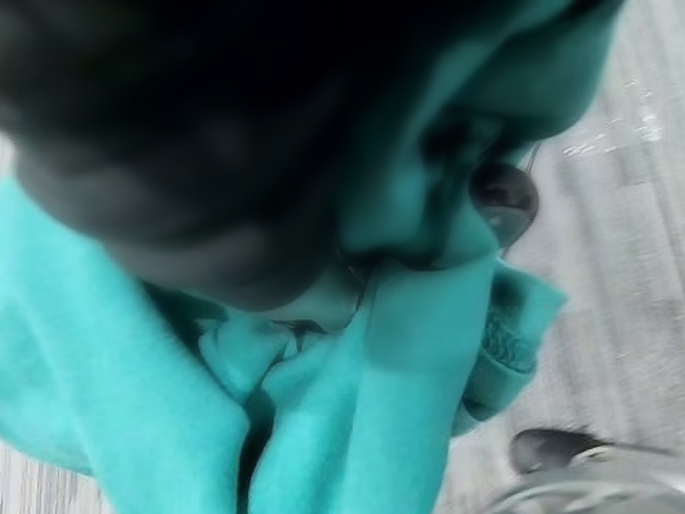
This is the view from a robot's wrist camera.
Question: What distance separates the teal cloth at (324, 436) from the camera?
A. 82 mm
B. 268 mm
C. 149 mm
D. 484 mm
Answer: A

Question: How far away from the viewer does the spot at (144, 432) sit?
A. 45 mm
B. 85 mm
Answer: B

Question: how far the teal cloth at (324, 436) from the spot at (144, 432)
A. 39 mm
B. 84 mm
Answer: A

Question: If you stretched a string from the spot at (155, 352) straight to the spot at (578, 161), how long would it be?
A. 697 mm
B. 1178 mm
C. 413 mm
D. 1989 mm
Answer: A

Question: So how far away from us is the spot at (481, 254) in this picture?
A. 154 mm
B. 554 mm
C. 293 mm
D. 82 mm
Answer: D

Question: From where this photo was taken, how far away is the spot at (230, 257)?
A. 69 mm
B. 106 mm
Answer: A

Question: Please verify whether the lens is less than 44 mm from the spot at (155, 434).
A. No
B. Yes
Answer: A

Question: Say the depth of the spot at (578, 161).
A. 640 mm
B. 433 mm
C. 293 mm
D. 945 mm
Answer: A

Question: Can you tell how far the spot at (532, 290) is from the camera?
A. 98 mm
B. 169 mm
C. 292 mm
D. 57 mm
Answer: A

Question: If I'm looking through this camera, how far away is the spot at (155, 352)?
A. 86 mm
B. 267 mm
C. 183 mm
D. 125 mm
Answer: A

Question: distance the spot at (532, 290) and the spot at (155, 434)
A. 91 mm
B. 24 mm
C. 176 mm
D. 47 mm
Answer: A

